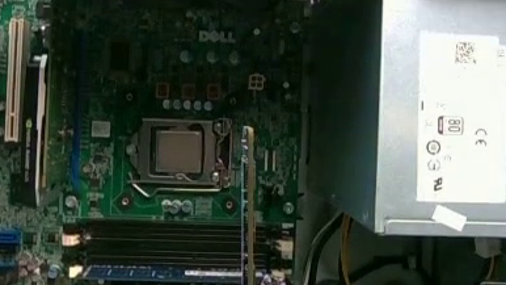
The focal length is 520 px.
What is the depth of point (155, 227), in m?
0.370
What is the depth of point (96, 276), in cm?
34.2
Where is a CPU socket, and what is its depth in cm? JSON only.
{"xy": [173, 153], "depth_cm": 37.0}
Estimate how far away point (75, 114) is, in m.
0.358
